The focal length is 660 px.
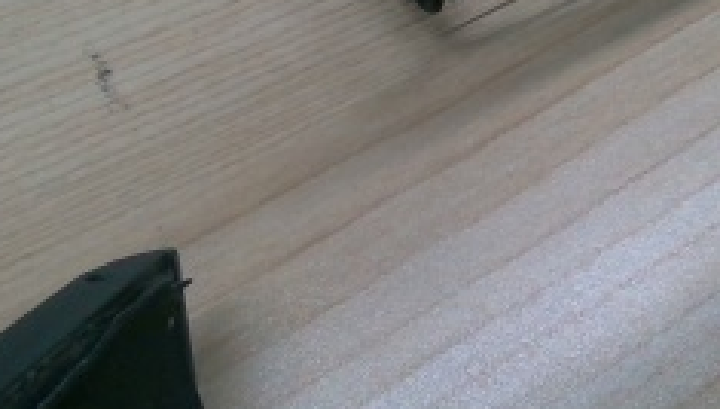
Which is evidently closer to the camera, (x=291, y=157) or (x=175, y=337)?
(x=175, y=337)

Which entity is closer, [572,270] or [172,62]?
[572,270]

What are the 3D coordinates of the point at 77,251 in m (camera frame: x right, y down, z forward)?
(-0.047, 0.008, 0.119)

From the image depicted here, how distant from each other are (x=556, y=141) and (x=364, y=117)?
3.6 centimetres

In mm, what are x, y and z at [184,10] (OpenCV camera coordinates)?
(-35, -40, 144)

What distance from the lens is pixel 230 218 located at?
0.118m

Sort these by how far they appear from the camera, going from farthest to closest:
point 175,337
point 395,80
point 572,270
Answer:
point 395,80, point 572,270, point 175,337

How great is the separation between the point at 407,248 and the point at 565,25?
0.058 metres

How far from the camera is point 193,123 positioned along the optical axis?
0.129 meters

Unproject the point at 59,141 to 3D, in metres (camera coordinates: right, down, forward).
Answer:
(-0.055, -0.011, 0.131)

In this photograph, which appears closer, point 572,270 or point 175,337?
point 175,337

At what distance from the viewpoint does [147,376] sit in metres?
0.078

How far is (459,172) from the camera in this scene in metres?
0.117

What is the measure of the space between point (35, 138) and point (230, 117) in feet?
0.119

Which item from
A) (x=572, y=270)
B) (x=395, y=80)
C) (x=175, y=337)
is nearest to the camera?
(x=175, y=337)

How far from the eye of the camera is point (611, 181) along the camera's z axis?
0.112 metres

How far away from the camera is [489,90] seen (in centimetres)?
12.5

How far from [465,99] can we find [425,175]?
0.018m

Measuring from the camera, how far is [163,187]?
0.123 m

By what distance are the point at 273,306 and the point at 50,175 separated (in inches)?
1.98

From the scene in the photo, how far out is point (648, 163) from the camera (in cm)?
11.3

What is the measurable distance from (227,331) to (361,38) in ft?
0.209

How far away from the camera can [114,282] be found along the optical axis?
3.07 inches
